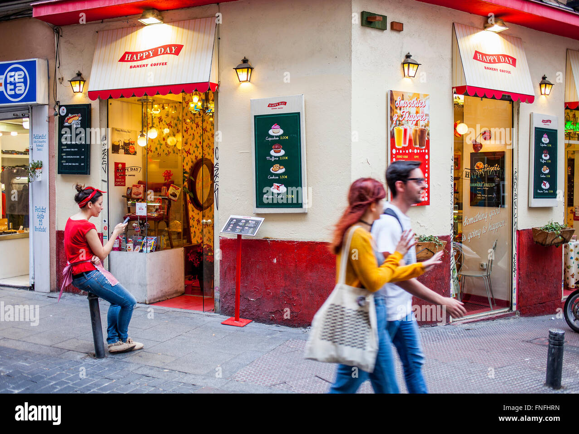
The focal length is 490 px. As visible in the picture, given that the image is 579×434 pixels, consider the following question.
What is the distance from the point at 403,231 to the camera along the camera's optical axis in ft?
11.3

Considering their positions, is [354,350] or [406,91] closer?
[354,350]

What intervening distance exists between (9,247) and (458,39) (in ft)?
30.6

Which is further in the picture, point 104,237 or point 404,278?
point 104,237

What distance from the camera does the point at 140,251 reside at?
840 centimetres

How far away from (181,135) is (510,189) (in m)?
5.97

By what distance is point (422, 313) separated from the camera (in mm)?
7161

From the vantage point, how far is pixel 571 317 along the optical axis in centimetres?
733

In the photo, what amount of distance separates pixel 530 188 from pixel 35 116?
908cm

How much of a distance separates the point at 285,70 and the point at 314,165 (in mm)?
1478

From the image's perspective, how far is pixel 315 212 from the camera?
6.93m

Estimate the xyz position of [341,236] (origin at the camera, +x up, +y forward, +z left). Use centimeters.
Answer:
(-13, 324, -34)

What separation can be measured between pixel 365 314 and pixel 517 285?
6.18 meters

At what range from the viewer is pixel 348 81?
6683 mm

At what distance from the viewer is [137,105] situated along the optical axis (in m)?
8.97

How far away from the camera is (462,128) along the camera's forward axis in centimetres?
817

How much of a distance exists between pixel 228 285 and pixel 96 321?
2254mm

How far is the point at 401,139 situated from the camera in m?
7.03

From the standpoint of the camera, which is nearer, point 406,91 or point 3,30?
point 406,91

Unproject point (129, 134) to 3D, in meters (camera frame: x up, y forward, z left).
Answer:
(1.52, 8.96, 2.96)

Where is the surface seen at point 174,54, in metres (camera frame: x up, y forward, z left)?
(2.55, 7.62, 1.81)
